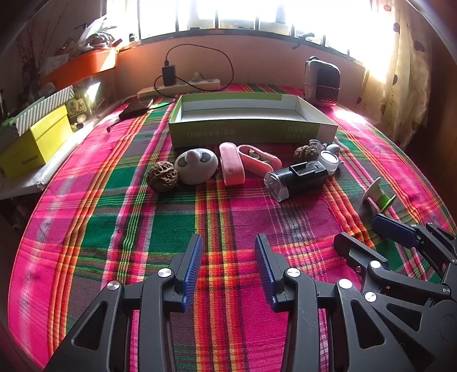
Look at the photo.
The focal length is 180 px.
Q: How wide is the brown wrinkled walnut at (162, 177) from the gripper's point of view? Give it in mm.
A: Approx. 29 mm
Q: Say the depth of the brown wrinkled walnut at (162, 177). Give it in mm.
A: Approx. 149 mm
